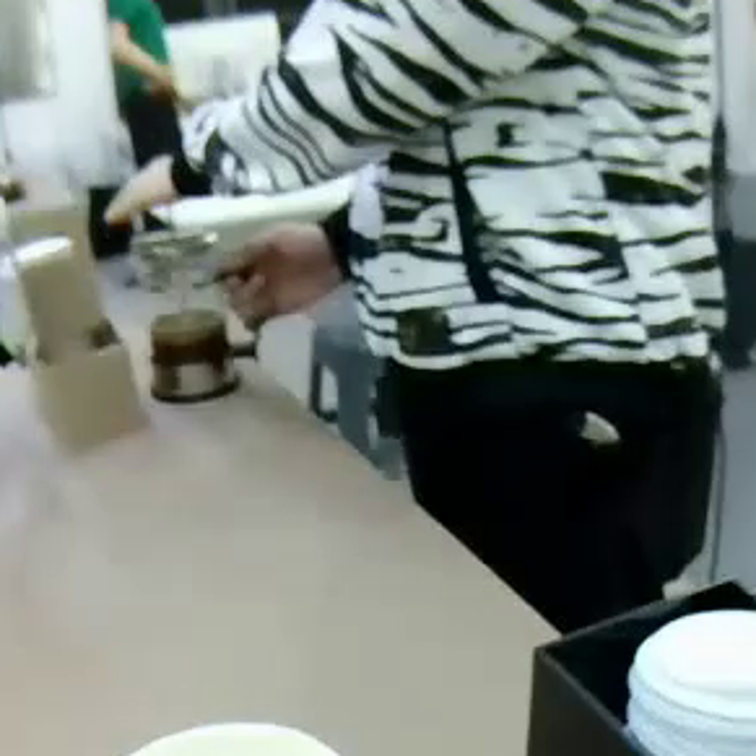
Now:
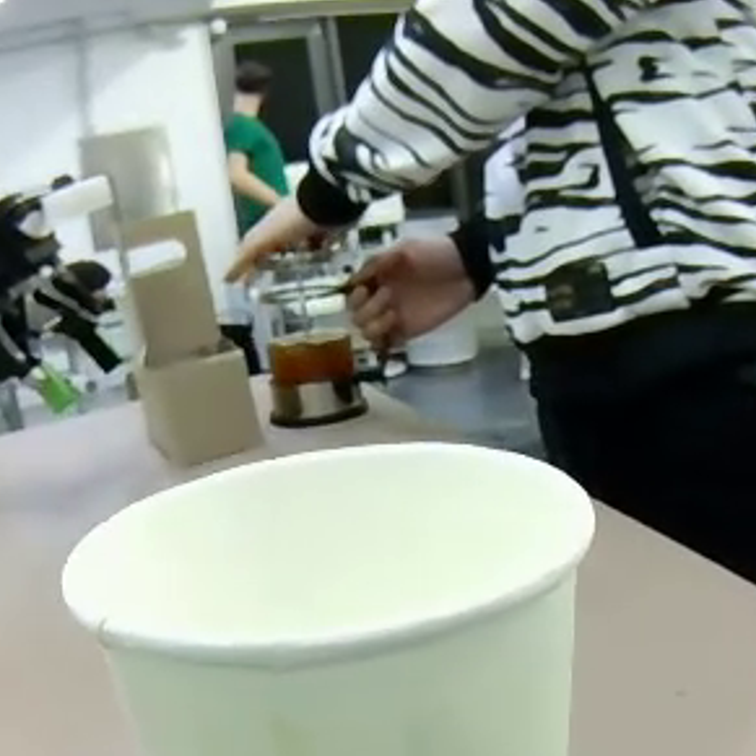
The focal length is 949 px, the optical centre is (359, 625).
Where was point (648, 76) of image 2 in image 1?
[503, 143]
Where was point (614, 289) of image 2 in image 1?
[454, 337]
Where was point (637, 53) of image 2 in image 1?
[496, 118]
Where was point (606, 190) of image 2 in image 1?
[454, 246]
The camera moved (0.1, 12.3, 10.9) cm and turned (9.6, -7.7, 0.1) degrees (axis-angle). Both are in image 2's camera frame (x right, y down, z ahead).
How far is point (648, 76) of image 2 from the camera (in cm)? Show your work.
Match in image 1: (503, 143)
Lens distortion: too large to triangulate
Depth ≈ 55.3 cm
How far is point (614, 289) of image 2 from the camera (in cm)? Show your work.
Match in image 1: (454, 337)
Lens distortion: too large to triangulate
Depth ≈ 60.2 cm
